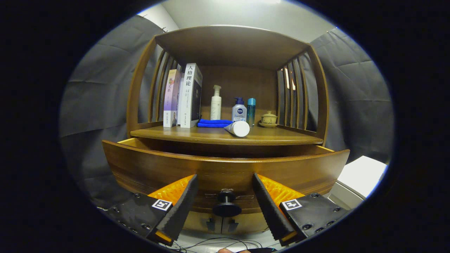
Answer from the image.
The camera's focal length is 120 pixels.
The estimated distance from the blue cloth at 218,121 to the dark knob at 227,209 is 344mm.
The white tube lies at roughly 248mm from the camera.
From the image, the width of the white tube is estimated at 43mm.
